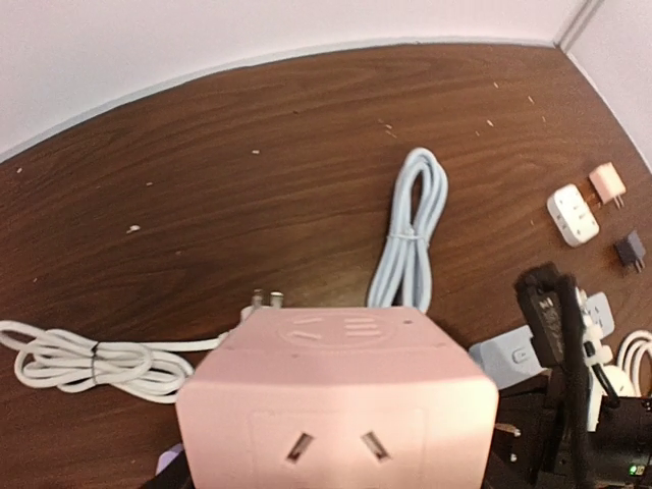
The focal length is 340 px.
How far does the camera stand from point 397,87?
1.232ft

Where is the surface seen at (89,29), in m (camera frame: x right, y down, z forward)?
(-0.261, -0.239, 0.244)

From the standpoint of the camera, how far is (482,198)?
0.332m

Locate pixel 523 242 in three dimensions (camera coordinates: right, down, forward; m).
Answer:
(0.195, -0.012, 0.320)

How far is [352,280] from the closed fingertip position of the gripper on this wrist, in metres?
0.199

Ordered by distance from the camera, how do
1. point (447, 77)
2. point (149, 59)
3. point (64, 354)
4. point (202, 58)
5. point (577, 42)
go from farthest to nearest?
point (577, 42), point (447, 77), point (202, 58), point (149, 59), point (64, 354)

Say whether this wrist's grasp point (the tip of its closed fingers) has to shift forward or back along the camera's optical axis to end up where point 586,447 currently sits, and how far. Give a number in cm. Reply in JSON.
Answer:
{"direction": "forward", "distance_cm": 3.3}

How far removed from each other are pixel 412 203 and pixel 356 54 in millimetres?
224

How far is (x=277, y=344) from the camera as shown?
76 mm

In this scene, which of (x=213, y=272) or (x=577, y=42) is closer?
(x=213, y=272)

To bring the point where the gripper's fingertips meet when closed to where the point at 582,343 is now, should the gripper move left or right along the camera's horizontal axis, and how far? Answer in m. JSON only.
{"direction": "right", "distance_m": 0.122}

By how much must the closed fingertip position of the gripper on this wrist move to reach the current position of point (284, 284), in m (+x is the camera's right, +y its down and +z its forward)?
(-0.043, -0.028, 0.189)

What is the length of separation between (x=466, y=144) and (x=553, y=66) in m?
0.323

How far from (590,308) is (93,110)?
604 millimetres

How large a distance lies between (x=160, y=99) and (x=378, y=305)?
0.334m

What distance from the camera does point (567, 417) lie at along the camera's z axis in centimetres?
13.8

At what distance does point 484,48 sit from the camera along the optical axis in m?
0.435

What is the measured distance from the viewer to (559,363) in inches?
5.75

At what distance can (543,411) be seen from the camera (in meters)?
0.153

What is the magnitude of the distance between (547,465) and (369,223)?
238 mm

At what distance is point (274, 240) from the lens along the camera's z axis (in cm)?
29.4

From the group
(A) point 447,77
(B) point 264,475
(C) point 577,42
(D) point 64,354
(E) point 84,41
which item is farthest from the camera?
(C) point 577,42

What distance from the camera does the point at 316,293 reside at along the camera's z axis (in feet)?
0.926

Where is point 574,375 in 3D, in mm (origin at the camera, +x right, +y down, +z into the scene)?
(121, 61, 138)

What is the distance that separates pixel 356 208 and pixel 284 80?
184 mm

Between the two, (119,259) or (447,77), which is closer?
(119,259)

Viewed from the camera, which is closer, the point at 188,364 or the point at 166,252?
the point at 188,364
